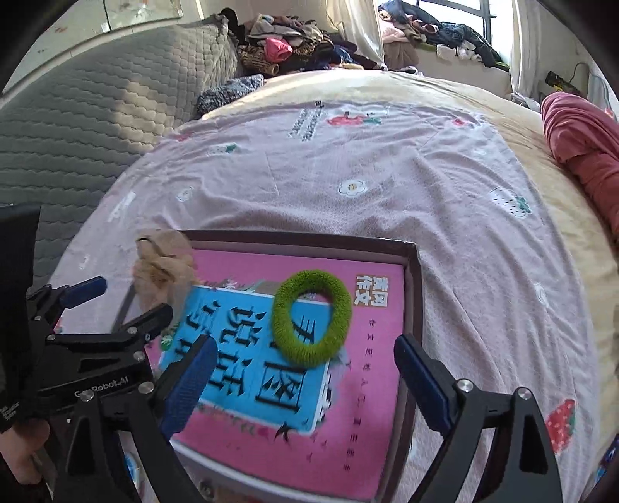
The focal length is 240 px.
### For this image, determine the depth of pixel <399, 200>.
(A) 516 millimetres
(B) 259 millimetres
B

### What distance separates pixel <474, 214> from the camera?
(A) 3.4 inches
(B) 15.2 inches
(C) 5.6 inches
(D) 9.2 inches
D

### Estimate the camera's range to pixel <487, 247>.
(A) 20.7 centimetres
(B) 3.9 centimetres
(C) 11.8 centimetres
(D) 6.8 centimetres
A

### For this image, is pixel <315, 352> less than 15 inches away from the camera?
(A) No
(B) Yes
B

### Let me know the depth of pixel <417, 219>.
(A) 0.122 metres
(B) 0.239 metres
B

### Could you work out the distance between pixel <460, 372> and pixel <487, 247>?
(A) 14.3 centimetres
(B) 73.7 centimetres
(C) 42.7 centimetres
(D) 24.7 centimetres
A

